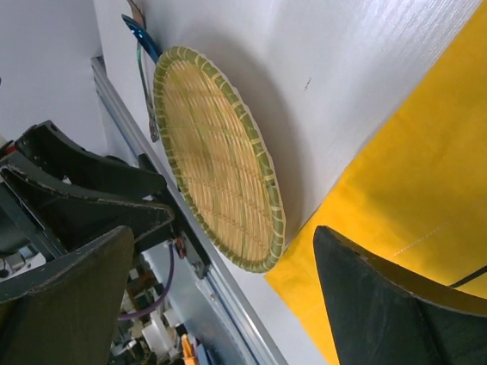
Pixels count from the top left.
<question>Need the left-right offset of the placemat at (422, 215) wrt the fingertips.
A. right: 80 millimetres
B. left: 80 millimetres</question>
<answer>A.</answer>
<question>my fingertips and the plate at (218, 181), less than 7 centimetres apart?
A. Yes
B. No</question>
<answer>B.</answer>
